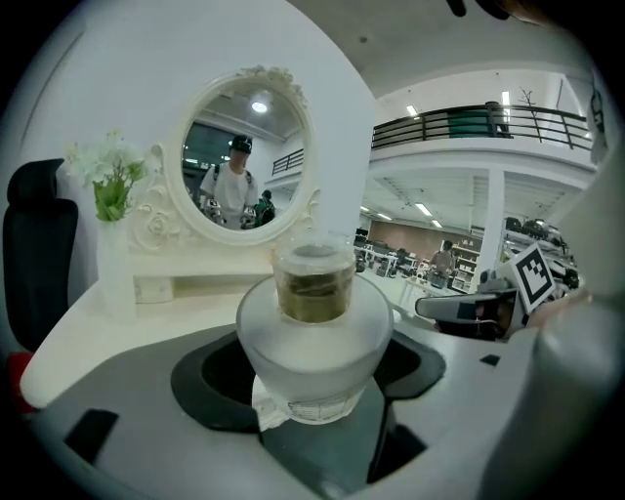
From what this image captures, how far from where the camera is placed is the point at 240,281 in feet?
1.637

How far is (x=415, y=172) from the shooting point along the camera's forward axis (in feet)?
7.416

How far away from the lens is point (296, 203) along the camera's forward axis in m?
0.574

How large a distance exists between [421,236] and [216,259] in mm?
6630

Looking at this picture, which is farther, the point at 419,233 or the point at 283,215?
the point at 419,233

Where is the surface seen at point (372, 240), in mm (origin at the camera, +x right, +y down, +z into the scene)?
(2444, -367, 5788)

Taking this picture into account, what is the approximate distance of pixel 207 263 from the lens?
38.9cm

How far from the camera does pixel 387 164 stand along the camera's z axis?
247.4 centimetres

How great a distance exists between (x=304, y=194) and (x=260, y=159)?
0.220 metres

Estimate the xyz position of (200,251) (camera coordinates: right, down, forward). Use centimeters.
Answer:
(-35.9, 0.6, 40.5)

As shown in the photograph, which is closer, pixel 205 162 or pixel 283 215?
pixel 205 162

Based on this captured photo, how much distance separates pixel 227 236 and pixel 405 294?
3.041 meters

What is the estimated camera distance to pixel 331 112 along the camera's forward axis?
1.855 feet

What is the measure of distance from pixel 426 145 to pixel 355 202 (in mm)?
2392

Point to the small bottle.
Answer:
(315, 336)

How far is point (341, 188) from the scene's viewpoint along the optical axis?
0.730m

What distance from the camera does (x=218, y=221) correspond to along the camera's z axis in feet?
1.432

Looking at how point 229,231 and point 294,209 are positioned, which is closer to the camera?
point 229,231
